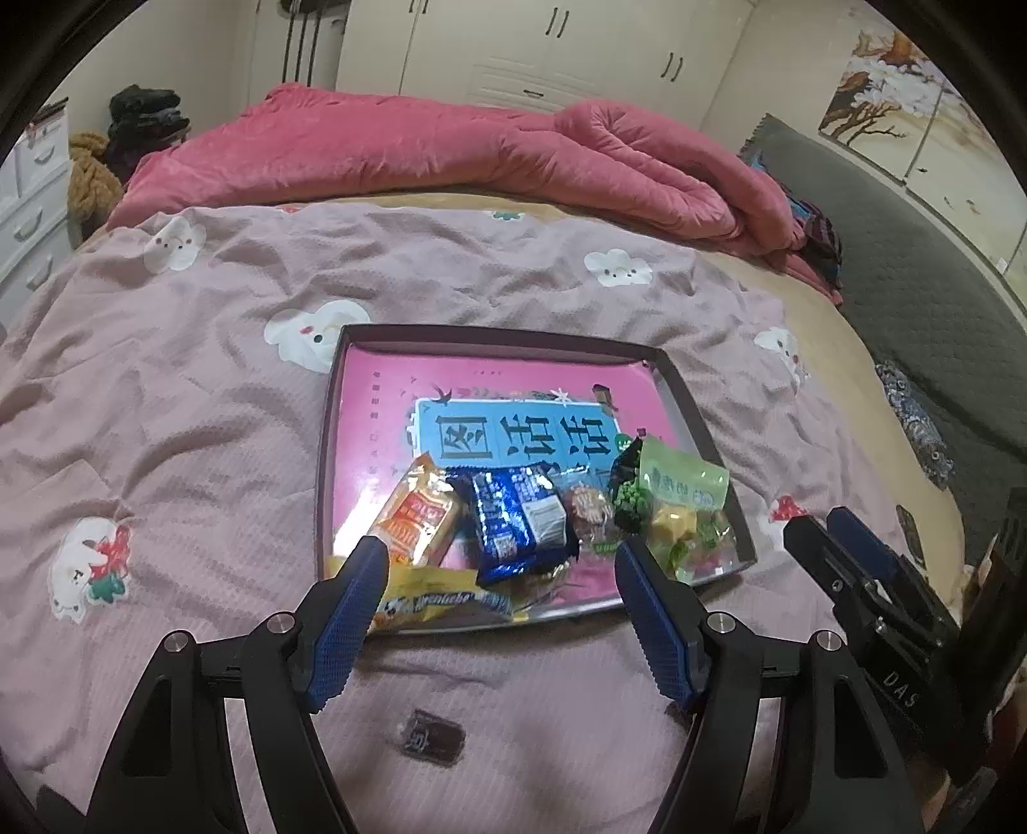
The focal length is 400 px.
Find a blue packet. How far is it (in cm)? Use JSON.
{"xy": [515, 505], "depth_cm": 21.4}
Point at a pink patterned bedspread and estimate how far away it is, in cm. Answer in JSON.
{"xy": [590, 154], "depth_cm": 60.4}
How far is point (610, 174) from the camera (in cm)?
61.2
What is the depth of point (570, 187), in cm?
60.9
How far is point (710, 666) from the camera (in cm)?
6.4
